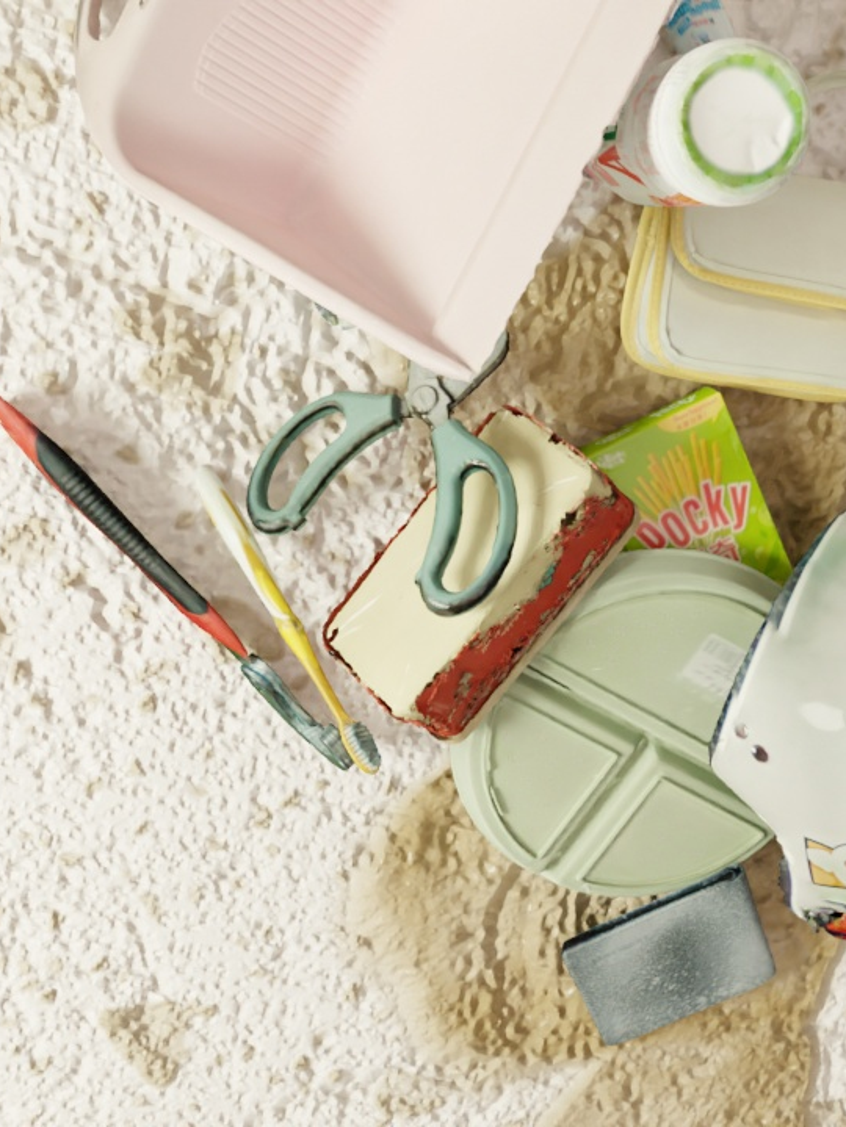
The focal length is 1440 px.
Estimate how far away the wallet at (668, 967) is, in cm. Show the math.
Edge pixels: (582, 998), (760, 920)
Physical size ≈ 11.9 cm
Size in pixels = √((760 − 582)² + (998 − 920)²) = 194 px
Distance = focal length × physical size / size in pixels = 1440 × 11.9 / 194 = 88.3 cm
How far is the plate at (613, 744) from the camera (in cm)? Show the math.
Edge pixels: (624, 551), (624, 896)
Physical size ≈ 19.9 cm
Size in pixels = 896 − 551 = 345 px
Distance = focal length × physical size / size in pixels = 1440 × 19.9 / 345 = 83.1 cm
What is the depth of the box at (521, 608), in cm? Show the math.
Edge pixels: (579, 452), (374, 698)
Physical size ≈ 17.0 cm
Size in pixels = √((579 − 374)² + (698 − 452)²) = 320 px
Distance = focal length × physical size / size in pixels = 1440 × 17.0 / 320 = 76.5 cm
